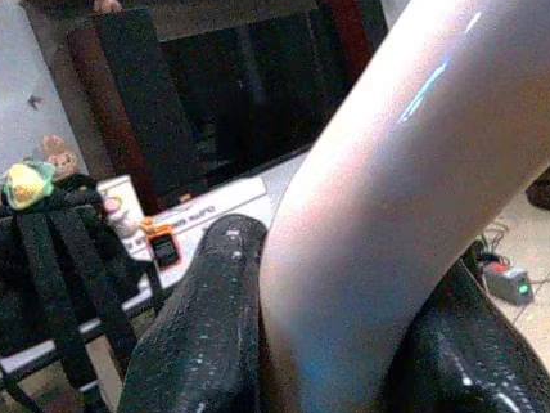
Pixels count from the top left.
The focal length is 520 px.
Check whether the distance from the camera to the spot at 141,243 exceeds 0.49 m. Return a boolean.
True

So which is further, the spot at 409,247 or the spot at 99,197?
The spot at 99,197

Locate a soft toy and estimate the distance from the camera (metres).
27,185, 0.872 m

